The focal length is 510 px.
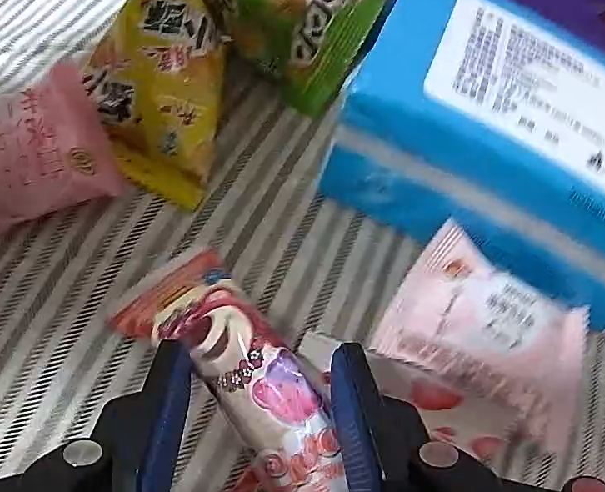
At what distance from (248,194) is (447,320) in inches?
3.16

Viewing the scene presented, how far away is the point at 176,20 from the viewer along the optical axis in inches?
6.05

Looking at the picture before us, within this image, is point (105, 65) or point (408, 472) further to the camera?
point (105, 65)

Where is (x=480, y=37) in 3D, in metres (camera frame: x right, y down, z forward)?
(0.061, -0.069, 0.155)

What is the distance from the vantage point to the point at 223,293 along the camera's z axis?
0.455 feet

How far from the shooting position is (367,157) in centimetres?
15.7

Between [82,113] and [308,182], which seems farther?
[308,182]

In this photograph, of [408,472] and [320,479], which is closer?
[408,472]

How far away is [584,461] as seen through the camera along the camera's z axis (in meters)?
0.154

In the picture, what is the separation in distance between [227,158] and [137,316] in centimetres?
7.0

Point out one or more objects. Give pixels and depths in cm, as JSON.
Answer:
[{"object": "wafer stick", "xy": [277, 409], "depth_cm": 11.9}]

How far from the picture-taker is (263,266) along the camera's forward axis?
0.549ft

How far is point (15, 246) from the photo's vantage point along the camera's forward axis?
15.3 centimetres

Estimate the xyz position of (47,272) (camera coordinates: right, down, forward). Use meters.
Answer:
(-0.083, 0.009, 0.152)

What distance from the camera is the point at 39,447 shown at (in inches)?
5.06

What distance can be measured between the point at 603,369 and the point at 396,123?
0.424 feet

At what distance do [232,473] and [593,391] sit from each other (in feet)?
0.443

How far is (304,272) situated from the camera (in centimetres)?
16.9
